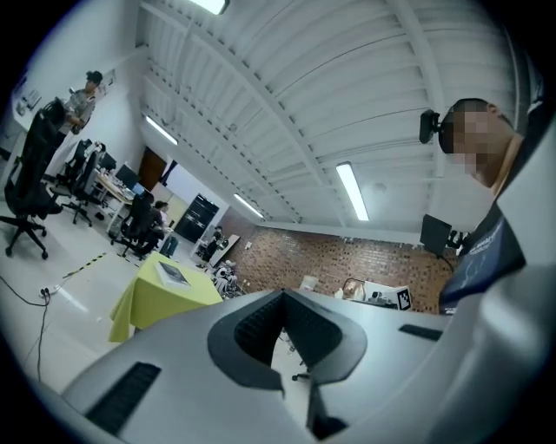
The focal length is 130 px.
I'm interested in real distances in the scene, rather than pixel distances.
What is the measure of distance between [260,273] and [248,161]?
10.103ft

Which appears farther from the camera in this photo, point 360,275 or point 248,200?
point 248,200

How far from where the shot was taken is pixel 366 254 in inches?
89.04

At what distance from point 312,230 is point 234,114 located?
10.193 ft

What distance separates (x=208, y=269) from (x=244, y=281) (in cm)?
138.8

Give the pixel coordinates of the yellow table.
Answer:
(152, 304)

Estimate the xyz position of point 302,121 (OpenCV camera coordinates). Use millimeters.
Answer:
(308, -1380, 1523)

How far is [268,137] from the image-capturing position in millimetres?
2001

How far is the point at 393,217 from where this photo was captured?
2.097m

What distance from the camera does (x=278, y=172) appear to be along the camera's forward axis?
8.809 feet

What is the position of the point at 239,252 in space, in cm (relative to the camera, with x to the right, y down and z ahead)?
(-164.0, 121.7, 508.5)

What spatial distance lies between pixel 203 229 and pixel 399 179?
373.90 inches

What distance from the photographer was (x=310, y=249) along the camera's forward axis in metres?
3.174

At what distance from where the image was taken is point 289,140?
164.1 cm

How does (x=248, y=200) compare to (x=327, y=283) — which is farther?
(x=248, y=200)

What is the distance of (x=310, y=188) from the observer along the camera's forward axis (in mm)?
2547

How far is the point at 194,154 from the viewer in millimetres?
3254

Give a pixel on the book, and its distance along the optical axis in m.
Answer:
[175, 275], 0.693 m

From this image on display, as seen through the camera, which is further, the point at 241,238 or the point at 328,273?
the point at 241,238
